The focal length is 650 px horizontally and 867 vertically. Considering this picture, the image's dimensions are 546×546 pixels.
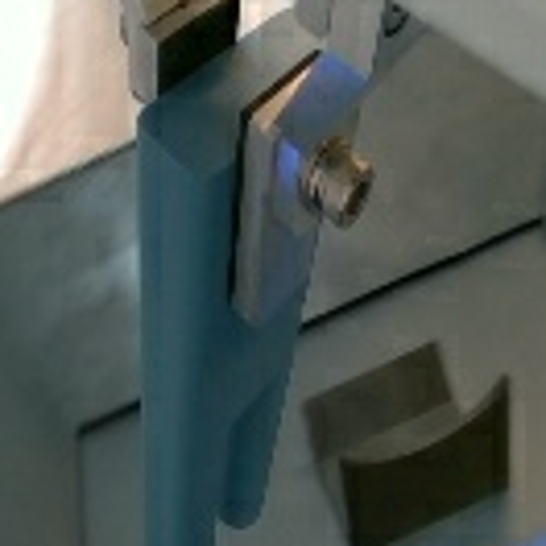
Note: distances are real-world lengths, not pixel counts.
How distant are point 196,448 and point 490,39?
0.364 ft

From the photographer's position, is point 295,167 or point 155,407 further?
point 155,407

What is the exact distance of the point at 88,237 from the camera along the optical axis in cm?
67.0

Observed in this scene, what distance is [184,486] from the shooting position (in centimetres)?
17.3

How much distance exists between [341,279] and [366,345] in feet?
0.217

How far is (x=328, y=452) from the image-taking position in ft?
1.741

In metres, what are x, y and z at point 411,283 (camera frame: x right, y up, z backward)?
(0.138, -0.010, -0.685)

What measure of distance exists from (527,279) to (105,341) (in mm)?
410

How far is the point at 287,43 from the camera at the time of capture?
5.45 inches

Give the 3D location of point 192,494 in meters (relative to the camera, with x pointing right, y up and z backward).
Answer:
(-0.022, -0.046, -0.177)

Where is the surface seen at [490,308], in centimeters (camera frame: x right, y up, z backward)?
(19.8, -2.6, -63.0)

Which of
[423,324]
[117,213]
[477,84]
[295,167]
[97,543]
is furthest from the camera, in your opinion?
[477,84]

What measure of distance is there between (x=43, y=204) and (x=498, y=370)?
1.511 feet

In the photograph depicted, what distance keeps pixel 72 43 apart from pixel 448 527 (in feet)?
1.781

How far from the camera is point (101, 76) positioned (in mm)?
753

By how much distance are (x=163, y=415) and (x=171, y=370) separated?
0.016 meters

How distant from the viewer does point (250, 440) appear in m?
0.200

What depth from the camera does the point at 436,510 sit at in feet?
1.549

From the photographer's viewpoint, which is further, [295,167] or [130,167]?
[130,167]

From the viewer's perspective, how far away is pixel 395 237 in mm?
689

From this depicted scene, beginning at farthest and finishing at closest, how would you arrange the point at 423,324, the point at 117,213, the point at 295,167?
the point at 117,213 → the point at 423,324 → the point at 295,167

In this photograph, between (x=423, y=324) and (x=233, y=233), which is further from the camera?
(x=423, y=324)

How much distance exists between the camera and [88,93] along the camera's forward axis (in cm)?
74.9
